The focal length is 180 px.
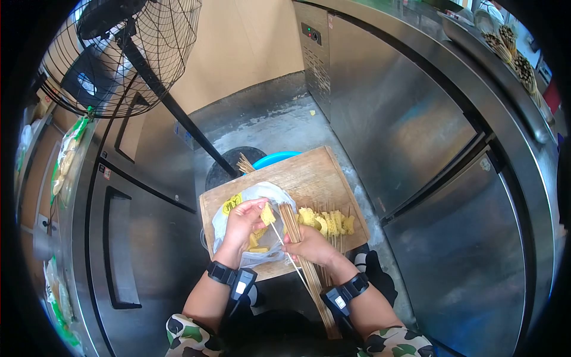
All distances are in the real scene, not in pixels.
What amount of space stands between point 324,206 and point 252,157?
2.027ft

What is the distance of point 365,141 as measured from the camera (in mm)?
606

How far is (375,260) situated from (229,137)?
3.633 feet

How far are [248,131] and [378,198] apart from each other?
0.904 metres

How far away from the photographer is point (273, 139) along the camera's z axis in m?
1.121

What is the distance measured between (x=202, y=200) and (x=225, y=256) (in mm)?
352

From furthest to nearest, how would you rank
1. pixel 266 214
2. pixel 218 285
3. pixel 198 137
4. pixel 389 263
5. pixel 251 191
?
1. pixel 389 263
2. pixel 198 137
3. pixel 251 191
4. pixel 266 214
5. pixel 218 285

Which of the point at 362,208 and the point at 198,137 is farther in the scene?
the point at 362,208

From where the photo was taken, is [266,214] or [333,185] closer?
[266,214]

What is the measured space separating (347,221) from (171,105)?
641 mm

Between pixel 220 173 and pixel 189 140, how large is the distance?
26.9 centimetres

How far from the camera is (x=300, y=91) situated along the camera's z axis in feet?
3.731

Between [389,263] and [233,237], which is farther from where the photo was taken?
[389,263]

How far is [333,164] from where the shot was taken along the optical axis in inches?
22.39

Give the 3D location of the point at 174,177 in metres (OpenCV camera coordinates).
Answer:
(-0.536, -0.025, 0.704)

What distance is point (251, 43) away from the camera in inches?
28.66

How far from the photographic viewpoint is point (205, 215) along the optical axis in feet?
1.871

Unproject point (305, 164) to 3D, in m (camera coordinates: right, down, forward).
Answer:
(0.039, -0.058, 0.584)

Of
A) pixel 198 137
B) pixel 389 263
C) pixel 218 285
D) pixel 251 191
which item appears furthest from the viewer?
pixel 389 263

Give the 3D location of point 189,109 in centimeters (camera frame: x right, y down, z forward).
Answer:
(-64.4, -46.0, 94.2)

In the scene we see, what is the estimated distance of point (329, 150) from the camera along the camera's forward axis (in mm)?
589

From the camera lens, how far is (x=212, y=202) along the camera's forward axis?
58.0 cm

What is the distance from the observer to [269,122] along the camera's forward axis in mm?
1167
